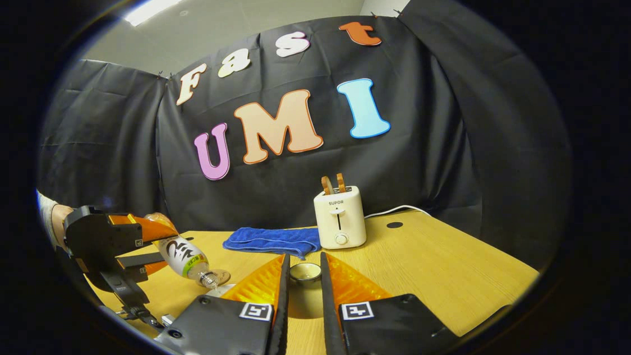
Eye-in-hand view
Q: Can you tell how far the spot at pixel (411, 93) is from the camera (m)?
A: The spot at pixel (411, 93) sits about 0.594 m away.
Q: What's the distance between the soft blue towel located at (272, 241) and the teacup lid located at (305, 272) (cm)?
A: Roughly 44.0 cm in a straight line.
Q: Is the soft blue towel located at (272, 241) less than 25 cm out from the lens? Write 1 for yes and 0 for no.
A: 0
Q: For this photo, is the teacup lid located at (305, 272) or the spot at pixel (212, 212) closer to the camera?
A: The teacup lid located at (305, 272), it seems.
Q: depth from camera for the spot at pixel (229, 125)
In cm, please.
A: The depth is 84.9 cm.
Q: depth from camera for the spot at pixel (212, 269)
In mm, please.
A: Somewhere near 378 mm.
